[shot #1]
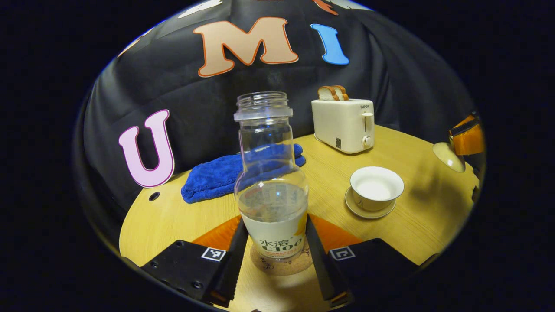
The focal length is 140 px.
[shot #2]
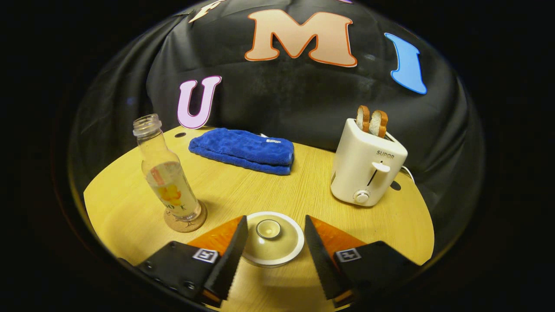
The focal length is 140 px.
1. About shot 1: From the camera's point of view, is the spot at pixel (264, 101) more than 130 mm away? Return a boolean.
False
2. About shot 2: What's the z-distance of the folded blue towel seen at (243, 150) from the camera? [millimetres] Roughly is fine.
380 mm.
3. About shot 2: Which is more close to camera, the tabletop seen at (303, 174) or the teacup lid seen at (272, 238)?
The teacup lid.
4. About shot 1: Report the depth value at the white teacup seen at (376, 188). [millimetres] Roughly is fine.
165 mm.
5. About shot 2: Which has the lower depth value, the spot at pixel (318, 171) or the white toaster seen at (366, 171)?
The white toaster seen at (366, 171).
